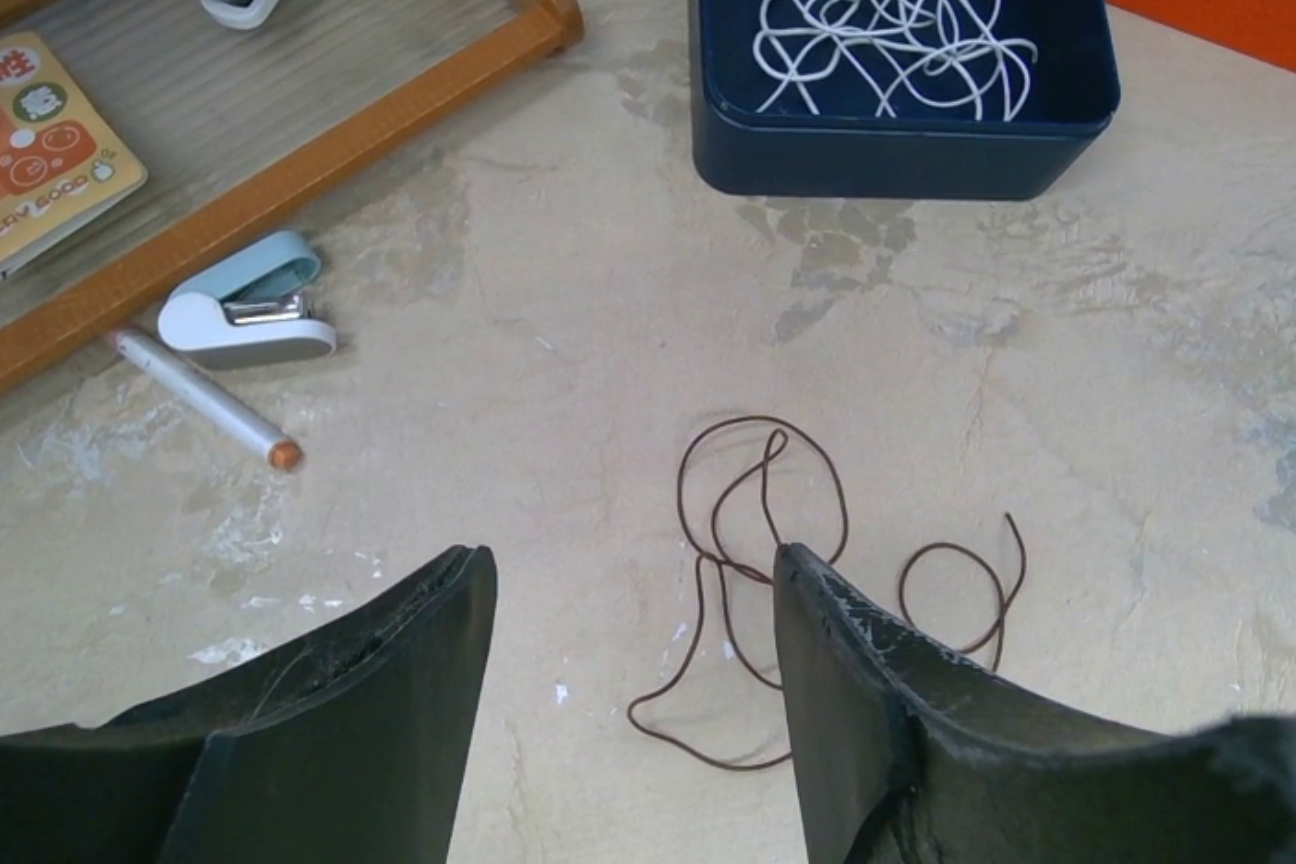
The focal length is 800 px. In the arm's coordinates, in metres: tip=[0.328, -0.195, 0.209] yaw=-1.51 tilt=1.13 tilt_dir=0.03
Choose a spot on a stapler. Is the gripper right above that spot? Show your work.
Stapler: at (239, 324)
Going straight down, the gripper lands at: (621, 621)
Offset right in the picture ≈ -0.162 m
Offset up in the picture ≈ 0.118 m
Picture right, in the arm's axes = (cos(yaw), sin(yaw)) = (cos(-1.51), sin(-1.51)) = (0.061, -0.998)
Picture up, in the arm's axes = (-sin(yaw), cos(yaw)) = (0.998, 0.061)
Move = offset right × picture right + offset up × picture up = -0.162 × (0.061, -0.998) + 0.118 × (0.998, 0.061) = (0.108, 0.169) m
Target = tip + move = (0.328, -0.195) + (0.108, 0.169) = (0.436, -0.026) m
Distance to move = √(0.108² + 0.169²) = 0.201 m
Lined up (within 0.02 m)? 0.201 ≥ 0.02, so no
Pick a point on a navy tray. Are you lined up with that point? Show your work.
Navy tray: at (929, 154)
Going straight down, the gripper lands at: (621, 621)
Offset right in the picture ≈ 0.131 m
Offset up in the picture ≈ 0.200 m
Picture right, in the arm's axes = (cos(yaw), sin(yaw)) = (cos(-1.51), sin(-1.51)) = (0.061, -0.998)
Picture up, in the arm's axes = (-sin(yaw), cos(yaw)) = (0.998, 0.061)
Move = offset right × picture right + offset up × picture up = 0.131 × (0.061, -0.998) + 0.200 × (0.998, 0.061) = (0.208, -0.119) m
Target = tip + move = (0.328, -0.195) + (0.208, -0.119) = (0.536, -0.314) m
Distance to move = √(0.208² + (-0.119)²) = 0.240 m
Lined up (within 0.02 m)? 0.240 ≥ 0.02, so no
